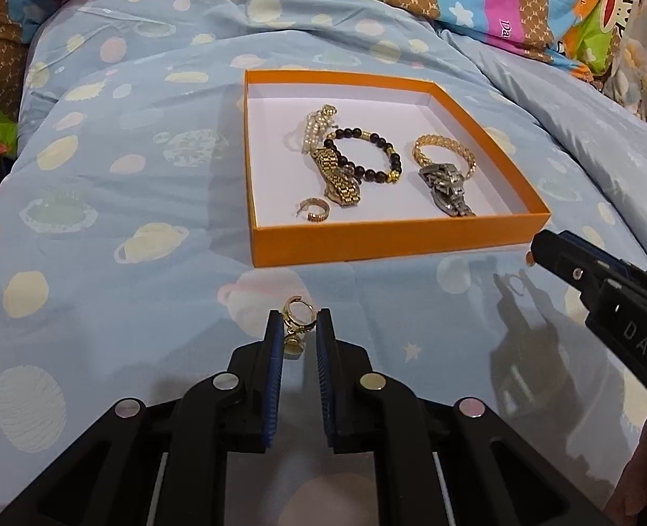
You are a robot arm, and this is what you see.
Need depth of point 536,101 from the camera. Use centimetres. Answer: 38.0
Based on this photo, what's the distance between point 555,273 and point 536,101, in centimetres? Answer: 41.1
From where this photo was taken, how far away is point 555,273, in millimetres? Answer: 134
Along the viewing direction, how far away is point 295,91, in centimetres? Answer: 28.6
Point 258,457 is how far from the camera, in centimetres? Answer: 11.5
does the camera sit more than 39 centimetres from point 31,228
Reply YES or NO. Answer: NO
